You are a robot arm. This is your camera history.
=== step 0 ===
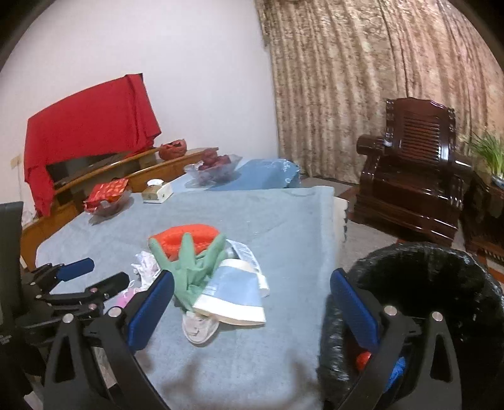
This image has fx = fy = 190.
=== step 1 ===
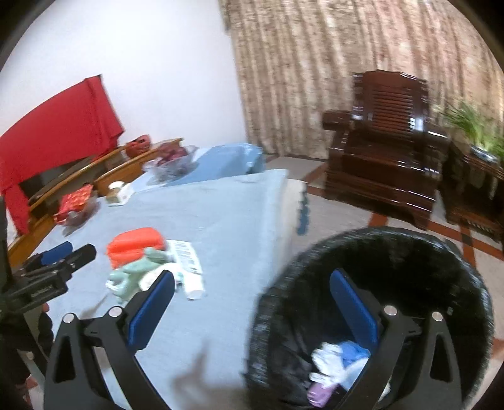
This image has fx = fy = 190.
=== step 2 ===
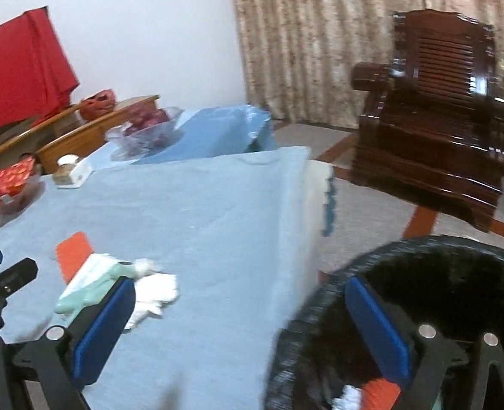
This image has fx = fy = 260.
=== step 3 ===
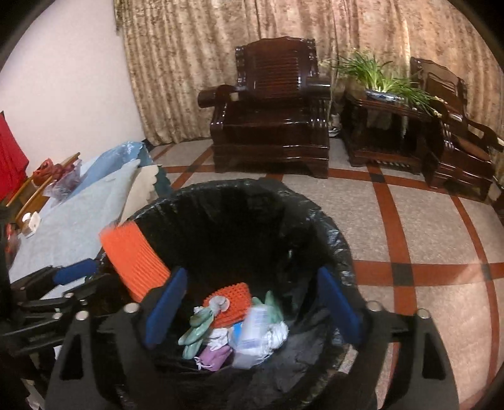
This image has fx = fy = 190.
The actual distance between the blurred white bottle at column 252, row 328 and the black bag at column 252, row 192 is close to 236 millimeters.
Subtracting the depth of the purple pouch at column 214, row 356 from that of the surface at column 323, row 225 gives -106 millimeters.
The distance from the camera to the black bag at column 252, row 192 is 273 millimeters.
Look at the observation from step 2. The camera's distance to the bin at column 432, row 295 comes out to 254 millimeters.
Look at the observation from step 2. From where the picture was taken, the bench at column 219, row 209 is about 421 millimeters away.
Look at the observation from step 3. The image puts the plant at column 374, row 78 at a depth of 861 millimeters.
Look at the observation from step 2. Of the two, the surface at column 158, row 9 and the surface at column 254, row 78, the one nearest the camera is the surface at column 158, row 9.
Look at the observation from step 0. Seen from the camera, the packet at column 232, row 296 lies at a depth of 211 millimeters.
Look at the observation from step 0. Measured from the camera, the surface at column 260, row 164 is 1030 millimeters away.
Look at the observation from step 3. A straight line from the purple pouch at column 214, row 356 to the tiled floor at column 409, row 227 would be 1027 millimeters long.
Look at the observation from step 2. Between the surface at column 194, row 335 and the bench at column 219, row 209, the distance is 221 millimeters.
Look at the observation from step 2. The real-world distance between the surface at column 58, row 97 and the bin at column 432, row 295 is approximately 1621 millimeters.
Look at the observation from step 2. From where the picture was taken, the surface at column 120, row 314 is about 88 millimeters away.
